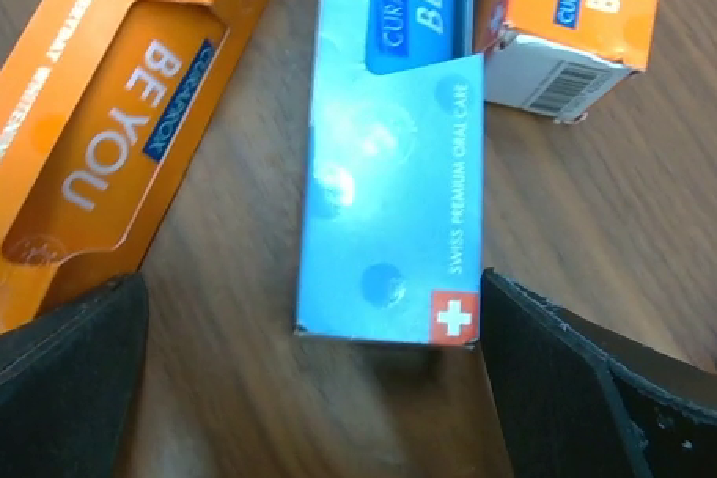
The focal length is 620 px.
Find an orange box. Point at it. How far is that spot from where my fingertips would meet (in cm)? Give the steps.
Where the fingertips would meet: pixel (308, 287), depth: about 14.9 cm
Orange box: pixel (55, 187), depth: about 12.7 cm
Ahead = object depth - fingertip depth = 12.7 - 14.9 = -2.2 cm
Right of the fingertips: about -5.2 cm
Down from the fingertips: about -2.3 cm
Distance = sqrt(ahead^2 + right^2 + down^2) = sqrt((-2.2)^2 + (-5.2)^2 + (-2.3)^2) = 6.1 cm
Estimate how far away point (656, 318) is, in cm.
15.8
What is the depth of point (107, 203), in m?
0.140
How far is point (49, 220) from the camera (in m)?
0.128
